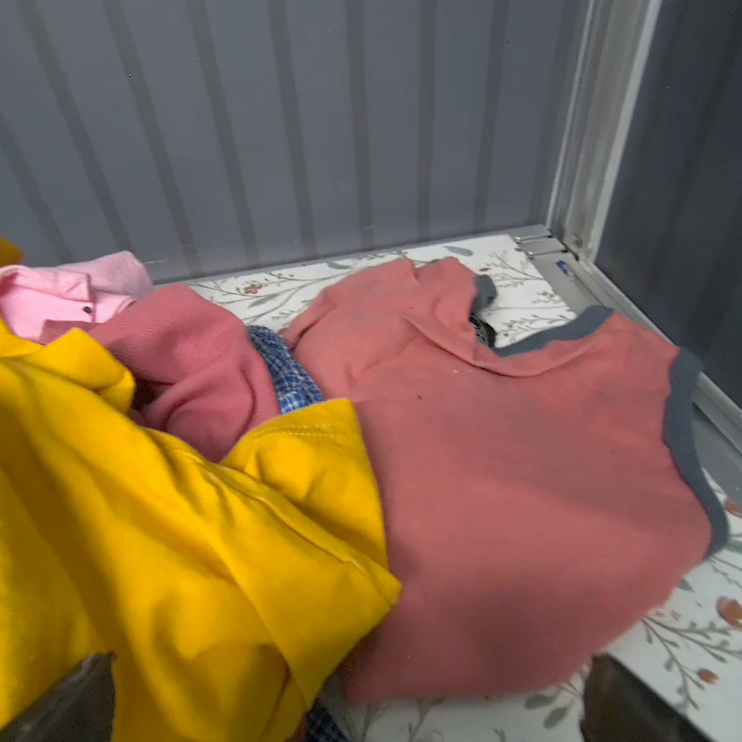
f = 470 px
For the next grasp on the light pink garment at (86, 291), shift left or shift right?
=> left
Advance the TCP 20 cm along its approach direction: would it remain short of the cloth at (550, 516)?
=> no
How far does the hand need to go straight ahead to be even with the yellow garment at (86, 539) in cm? Just the number.
=> 4.8
How far sideways, vertically and forward or back is the red garment at (175, 338) from the tool tip in cm? Just the number. Count left and up and forward as positive.
=> [8.2, 1.4, 15.8]
Where's the fabric at (297, 391) relative to the claw, left or right?
=> left
how far is the light pink garment at (86, 291) in front of gripper along the direction its pointing
In cm, please. Just the number.
=> 20.0
